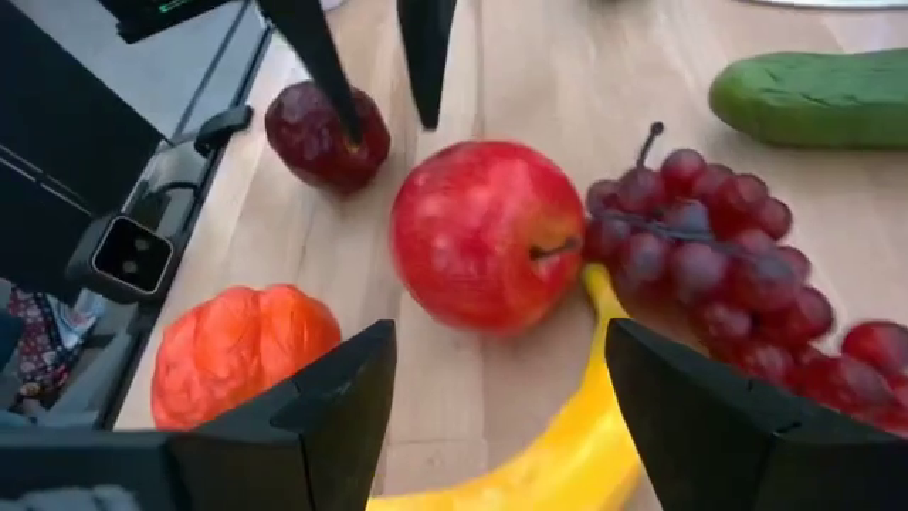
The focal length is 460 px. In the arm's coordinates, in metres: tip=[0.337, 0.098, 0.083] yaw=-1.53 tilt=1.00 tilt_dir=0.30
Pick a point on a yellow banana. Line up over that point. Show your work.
Yellow banana: pixel (569, 454)
Where the gripper would land: (556, 410)
Gap right in the picture ≈ 0.003 m
Gap up in the picture ≈ -0.015 m
Picture right, in the arm's axes = (cos(yaw), sin(yaw)) = (cos(-1.53), sin(-1.53)) = (0.041, -0.999)
Picture up, in the arm's axes = (-sin(yaw), cos(yaw)) = (0.999, 0.041)
Move = gap right × picture right + gap up × picture up = 0.003 × (0.041, -0.999) + (-0.015) × (0.999, 0.041) = (-0.015, -0.004) m
Target = tip + move = (0.337, 0.098) + (-0.015, -0.004) = (0.322, 0.094) m
Distance to move = √((-0.015)² + (-0.004)²) = 0.016 m
Lined up to begin with (within 0.02 m)? 0.016 < 0.02, so yes
